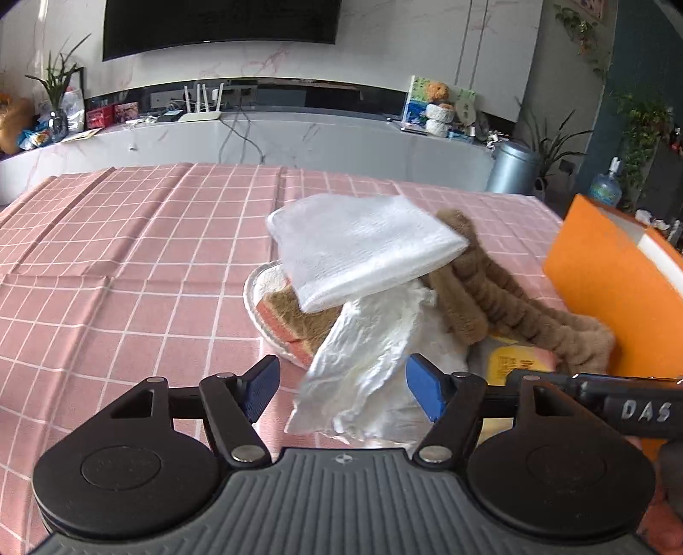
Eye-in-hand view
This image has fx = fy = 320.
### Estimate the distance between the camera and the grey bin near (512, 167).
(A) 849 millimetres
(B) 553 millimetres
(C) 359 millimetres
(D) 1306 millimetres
D

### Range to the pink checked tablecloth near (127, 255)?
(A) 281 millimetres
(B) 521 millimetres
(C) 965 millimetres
A

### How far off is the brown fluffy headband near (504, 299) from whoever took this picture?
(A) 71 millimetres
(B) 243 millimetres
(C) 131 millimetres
B

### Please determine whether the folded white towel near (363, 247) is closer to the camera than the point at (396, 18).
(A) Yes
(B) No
A

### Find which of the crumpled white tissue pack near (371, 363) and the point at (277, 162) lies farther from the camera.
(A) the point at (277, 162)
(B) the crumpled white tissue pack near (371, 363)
A

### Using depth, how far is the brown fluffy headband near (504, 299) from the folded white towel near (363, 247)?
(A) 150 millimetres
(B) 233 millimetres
A

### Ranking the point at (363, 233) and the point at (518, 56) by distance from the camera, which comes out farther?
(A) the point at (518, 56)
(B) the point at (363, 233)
A

